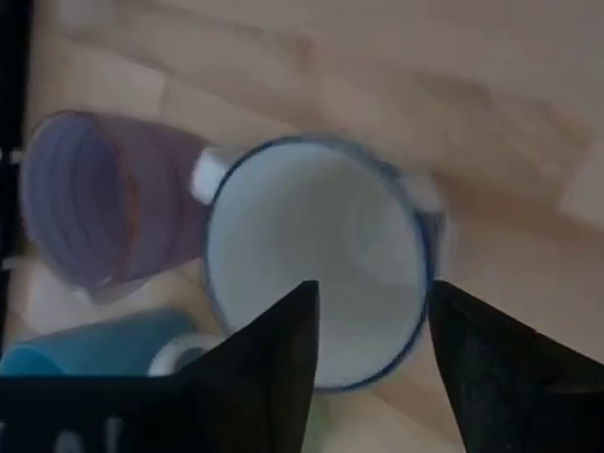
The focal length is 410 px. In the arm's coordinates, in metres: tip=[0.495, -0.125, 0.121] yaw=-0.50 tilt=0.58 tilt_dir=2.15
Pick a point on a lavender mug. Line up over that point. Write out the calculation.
Lavender mug: pixel (89, 206)
Going straight down, the gripper lands at: (481, 249)
Gap right in the picture ~ -0.174 m
Gap up in the picture ~ 0.022 m
Picture right, in the arm's axes = (cos(yaw), sin(yaw)) = (cos(-0.50), sin(-0.50)) = (0.878, -0.479)
Picture up, in the arm's axes = (-sin(yaw), cos(yaw)) = (0.479, 0.878)
Move = gap right * picture right + gap up * picture up = -0.174 * (0.878, -0.479) + 0.022 * (0.479, 0.878) = (-0.142, 0.103) m
New position = tip + move = (0.495, -0.125) + (-0.142, 0.103) = (0.353, -0.022) m
Distance to move = sqrt((-0.142)**2 + 0.103**2) = 0.175 m
Lined up already (within 0.02 m)? 0.175 >= 0.02, so no
